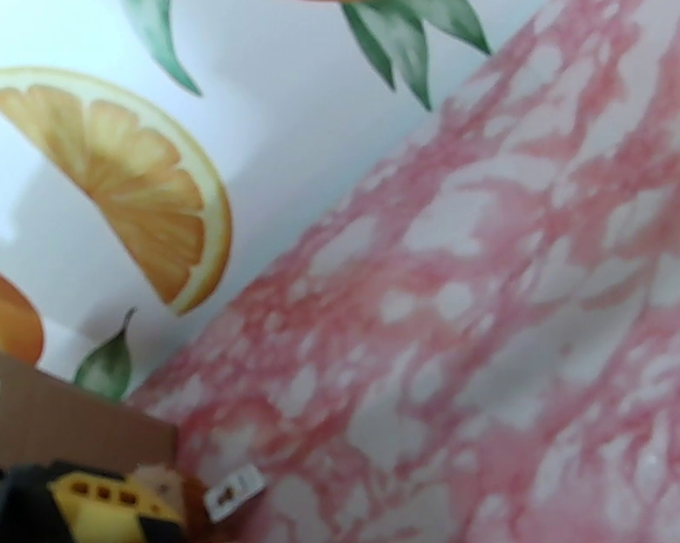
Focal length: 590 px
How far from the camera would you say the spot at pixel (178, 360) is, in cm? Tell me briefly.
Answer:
Roughly 67.2 cm from the viewpoint.
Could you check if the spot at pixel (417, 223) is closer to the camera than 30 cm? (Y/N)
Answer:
N
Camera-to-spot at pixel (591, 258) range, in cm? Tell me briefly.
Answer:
Looks like 31.6 cm.
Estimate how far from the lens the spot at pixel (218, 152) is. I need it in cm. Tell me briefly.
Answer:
The depth is 52.9 cm.
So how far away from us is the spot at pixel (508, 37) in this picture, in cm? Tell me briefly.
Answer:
Approximately 46.8 cm.
